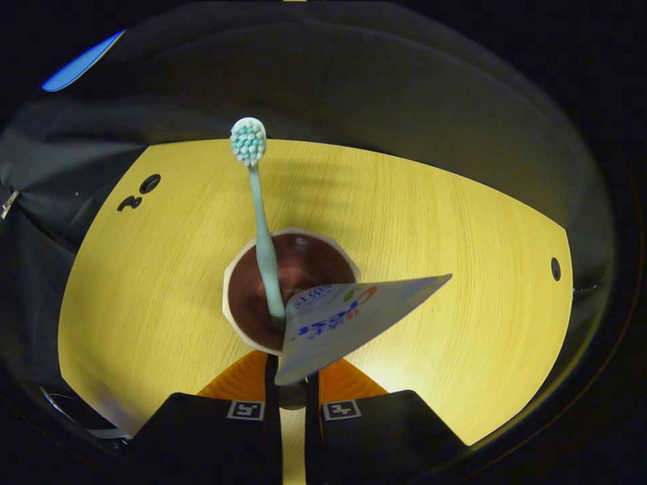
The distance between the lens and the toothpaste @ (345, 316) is 8 cm.
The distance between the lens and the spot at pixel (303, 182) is 31 cm.
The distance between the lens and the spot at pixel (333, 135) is 31 cm.
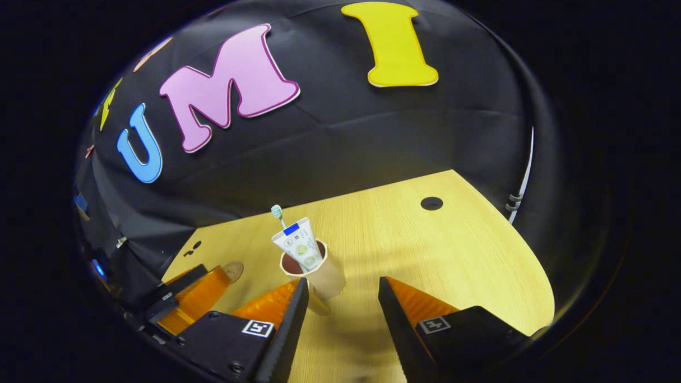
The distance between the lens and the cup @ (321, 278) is 22 cm.
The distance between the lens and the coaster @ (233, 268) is 39 cm.
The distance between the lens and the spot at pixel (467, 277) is 20 cm.
